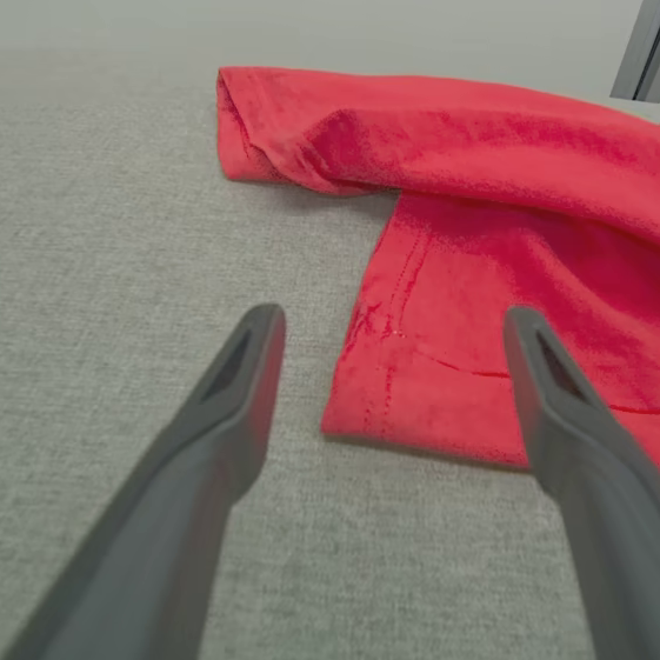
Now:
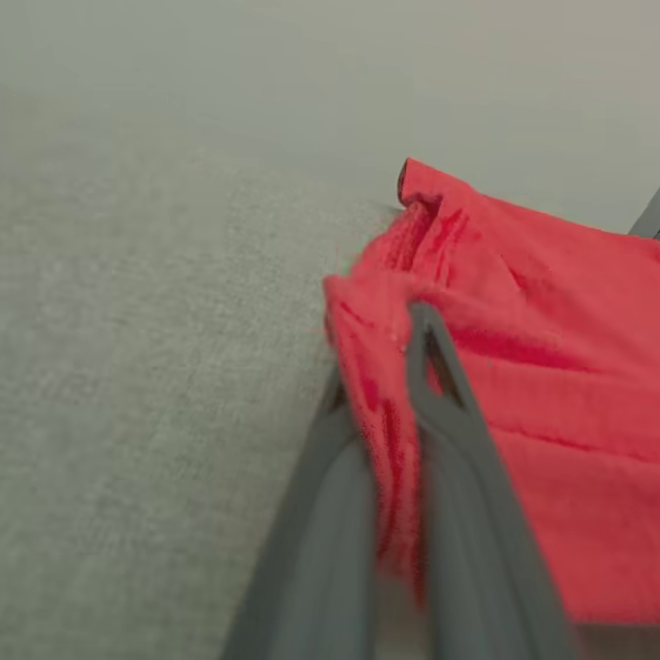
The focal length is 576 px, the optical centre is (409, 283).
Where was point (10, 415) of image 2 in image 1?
[206, 159]
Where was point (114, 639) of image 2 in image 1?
[284, 212]
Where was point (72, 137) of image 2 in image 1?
[177, 62]
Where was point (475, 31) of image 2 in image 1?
out of view
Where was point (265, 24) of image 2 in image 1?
out of view
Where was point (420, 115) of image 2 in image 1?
[414, 25]
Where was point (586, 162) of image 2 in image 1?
[561, 29]
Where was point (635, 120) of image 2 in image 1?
out of view
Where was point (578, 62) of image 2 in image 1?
out of view
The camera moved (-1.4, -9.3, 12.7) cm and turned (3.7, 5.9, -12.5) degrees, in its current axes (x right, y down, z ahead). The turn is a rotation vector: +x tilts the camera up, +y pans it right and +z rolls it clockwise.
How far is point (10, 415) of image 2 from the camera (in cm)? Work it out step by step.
In image 1: (206, 159)
Lens distortion: too large to triangulate
Estimated depth ≈ 13.1 cm
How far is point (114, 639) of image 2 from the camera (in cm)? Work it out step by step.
In image 1: (284, 212)
Lens distortion: too large to triangulate
Estimated depth ≈ 10.4 cm
